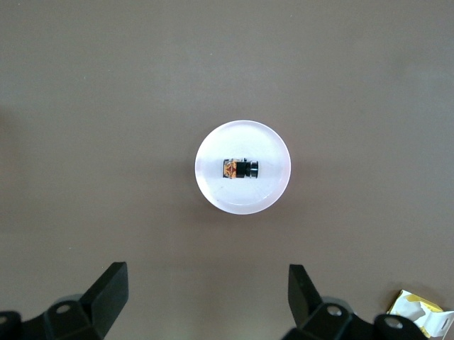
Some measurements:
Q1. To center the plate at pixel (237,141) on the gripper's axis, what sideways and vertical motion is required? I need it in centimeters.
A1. Right by 3.1 centimeters / up by 7.4 centimeters

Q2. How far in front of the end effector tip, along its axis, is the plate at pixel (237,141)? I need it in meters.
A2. 0.379 meters

